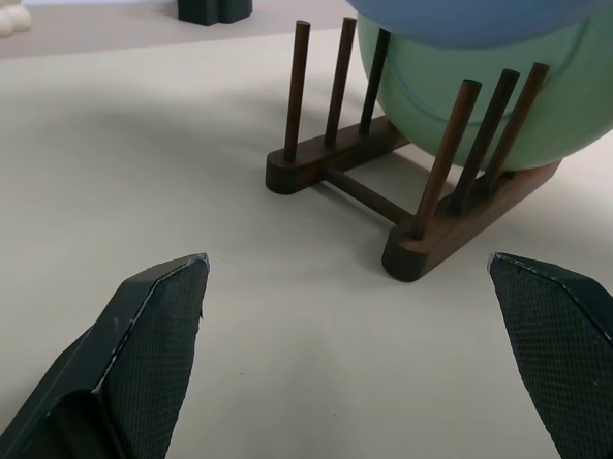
* **the spot at 500,265 z distance from camera:** 9.7 cm
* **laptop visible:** false
* **rack in frame:** true
